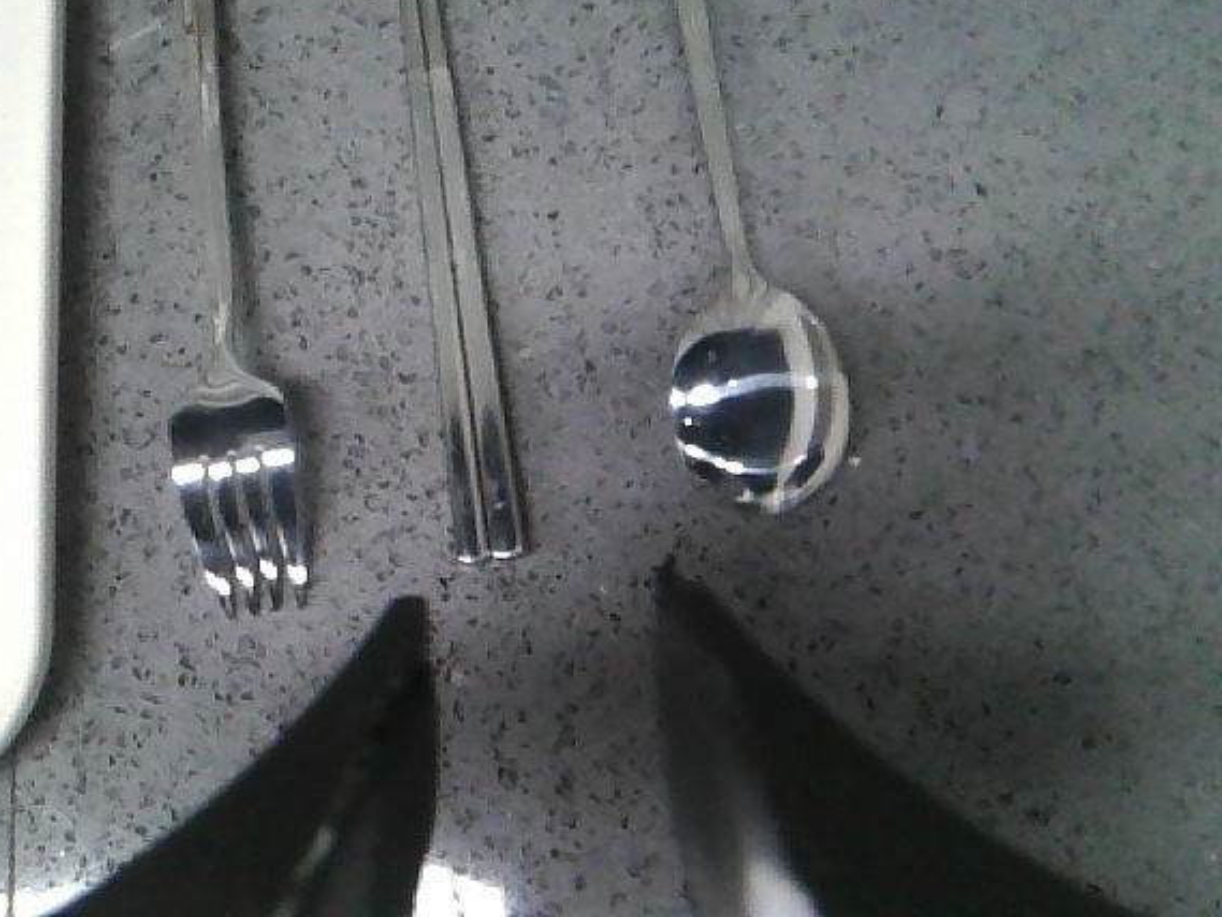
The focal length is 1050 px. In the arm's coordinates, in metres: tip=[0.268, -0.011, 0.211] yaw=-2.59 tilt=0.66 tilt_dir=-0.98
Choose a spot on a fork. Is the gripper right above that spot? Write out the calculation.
Fork: at (230, 424)
Where the gripper would land: (571, 683)
Error right in the picture ≈ -0.068 m
Error up in the picture ≈ 0.052 m
Picture right, in the arm's axes = (cos(yaw), sin(yaw)) = (cos(-2.59), sin(-2.59)) = (-0.852, -0.524)
Picture up, in the arm's axes = (-sin(yaw), cos(yaw)) = (0.524, -0.852)
Move = error right × picture right + error up × picture up = -0.068 × (-0.852, -0.524) + 0.052 × (0.524, -0.852) = (0.085, -0.009) m
Target = tip + move = (0.268, -0.011) + (0.085, -0.009) = (0.353, -0.020) m
Length of the move = √(0.085² + (-0.009)²) = 0.085 m
Lined up (within 0.02 m)? 0.085 ≥ 0.02, so no
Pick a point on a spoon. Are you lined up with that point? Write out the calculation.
Spoon: at (761, 389)
Where the gripper would land: (571, 683)
Error right in the picture ≈ 0.041 m
Error up in the picture ≈ 0.058 m
Picture right, in the arm's axes = (cos(yaw), sin(yaw)) = (cos(-2.59), sin(-2.59)) = (-0.852, -0.524)
Picture up, in the arm's axes = (-sin(yaw), cos(yaw)) = (0.524, -0.852)
Move = error right × picture right + error up × picture up = 0.041 × (-0.852, -0.524) + 0.058 × (0.524, -0.852) = (-0.005, -0.071) m
Target = tip + move = (0.268, -0.011) + (-0.005, -0.071) = (0.263, -0.082) m
Length of the move = √((-0.005)² + (-0.071)²) = 0.071 m
Lined up (within 0.02 m)? 0.071 ≥ 0.02, so no
